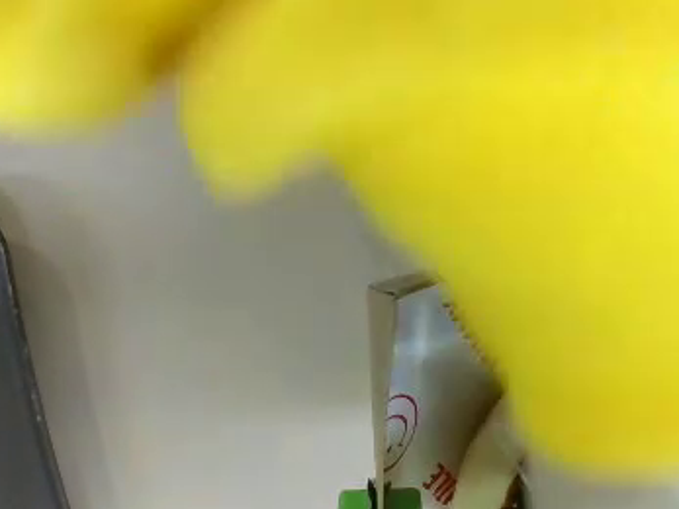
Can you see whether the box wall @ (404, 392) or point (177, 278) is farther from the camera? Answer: Point (177, 278).
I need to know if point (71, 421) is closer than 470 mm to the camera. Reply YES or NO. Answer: YES.
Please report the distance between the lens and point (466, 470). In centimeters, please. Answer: 15.5 cm.
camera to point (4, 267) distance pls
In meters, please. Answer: 0.299 m.
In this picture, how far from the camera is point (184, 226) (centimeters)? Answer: 33.0 cm.
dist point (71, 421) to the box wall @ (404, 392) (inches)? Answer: 10.3 in.
